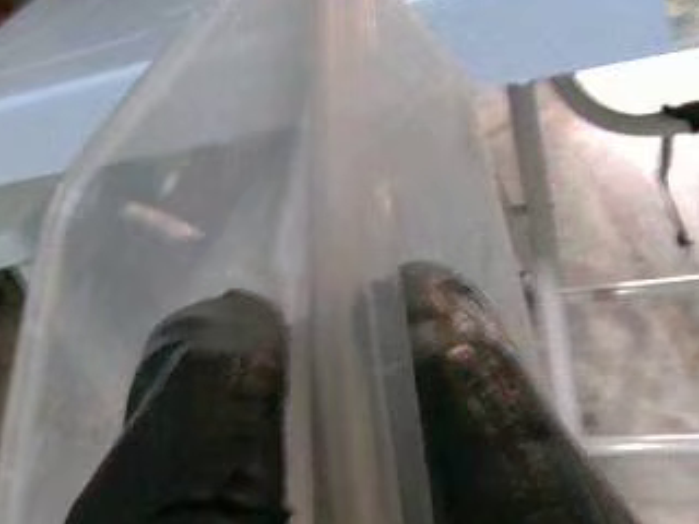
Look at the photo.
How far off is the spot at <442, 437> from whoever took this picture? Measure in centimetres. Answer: about 6.9cm
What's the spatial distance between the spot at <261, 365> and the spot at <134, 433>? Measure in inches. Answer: about 0.5in
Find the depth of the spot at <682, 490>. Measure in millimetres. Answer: about 924mm
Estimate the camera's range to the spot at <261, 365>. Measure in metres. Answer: about 0.072m
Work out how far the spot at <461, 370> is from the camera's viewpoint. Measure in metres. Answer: about 0.074m
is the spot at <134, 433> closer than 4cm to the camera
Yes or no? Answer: no
